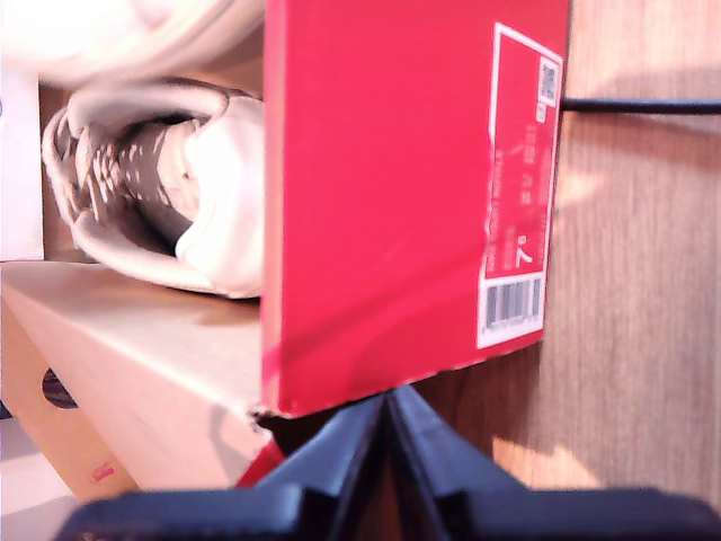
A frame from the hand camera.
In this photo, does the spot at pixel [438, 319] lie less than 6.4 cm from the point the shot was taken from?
nope
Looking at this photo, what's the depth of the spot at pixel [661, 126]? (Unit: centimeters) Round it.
Somewhere near 15 cm.
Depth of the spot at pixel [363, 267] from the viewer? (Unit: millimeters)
About 108 mm from the camera.
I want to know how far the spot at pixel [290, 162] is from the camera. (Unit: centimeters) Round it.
Roughly 9 cm from the viewpoint.
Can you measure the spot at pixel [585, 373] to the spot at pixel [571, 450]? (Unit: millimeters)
I'd say 26 mm.
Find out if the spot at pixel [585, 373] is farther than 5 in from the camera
yep
